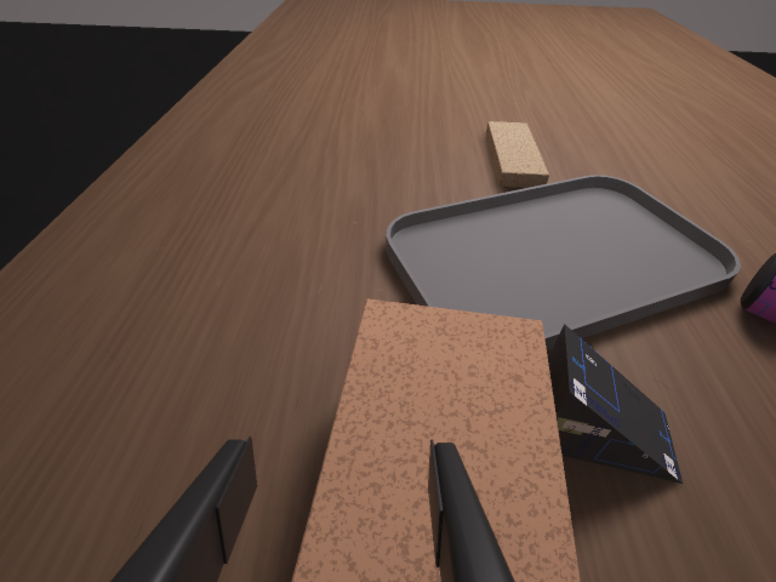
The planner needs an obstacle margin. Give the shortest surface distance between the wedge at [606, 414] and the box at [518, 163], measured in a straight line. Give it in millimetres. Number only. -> 267
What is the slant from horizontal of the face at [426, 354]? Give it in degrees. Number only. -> 0
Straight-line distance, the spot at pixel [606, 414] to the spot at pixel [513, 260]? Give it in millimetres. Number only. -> 185
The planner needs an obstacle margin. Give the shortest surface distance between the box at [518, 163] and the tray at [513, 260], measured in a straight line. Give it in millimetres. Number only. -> 13
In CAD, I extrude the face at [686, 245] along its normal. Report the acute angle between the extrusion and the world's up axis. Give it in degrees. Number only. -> 1
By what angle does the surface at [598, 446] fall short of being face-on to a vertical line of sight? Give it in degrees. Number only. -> 90
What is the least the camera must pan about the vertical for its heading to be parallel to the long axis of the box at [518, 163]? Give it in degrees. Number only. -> 2
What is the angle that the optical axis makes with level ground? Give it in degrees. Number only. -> 44
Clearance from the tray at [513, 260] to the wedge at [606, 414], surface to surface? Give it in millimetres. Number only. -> 23
